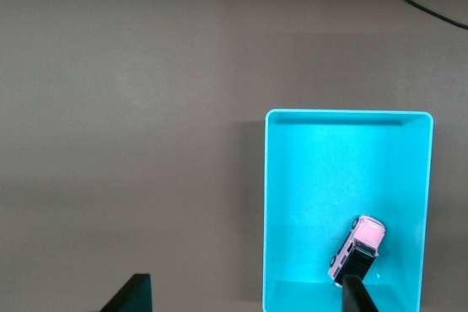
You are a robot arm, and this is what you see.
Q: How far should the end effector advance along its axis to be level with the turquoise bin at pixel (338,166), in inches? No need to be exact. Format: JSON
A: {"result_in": 16}
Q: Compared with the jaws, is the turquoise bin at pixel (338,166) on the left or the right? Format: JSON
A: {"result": "right"}
